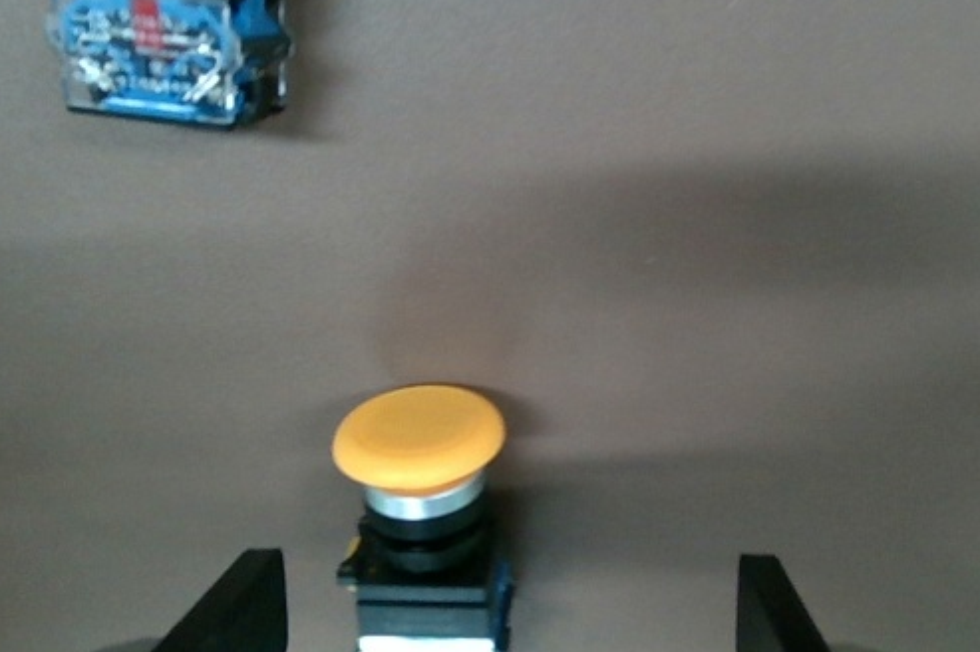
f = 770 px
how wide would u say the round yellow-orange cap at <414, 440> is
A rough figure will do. 0.04 m wide.
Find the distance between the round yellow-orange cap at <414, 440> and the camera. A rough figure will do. The camera is 0.17 m from the round yellow-orange cap at <414, 440>.
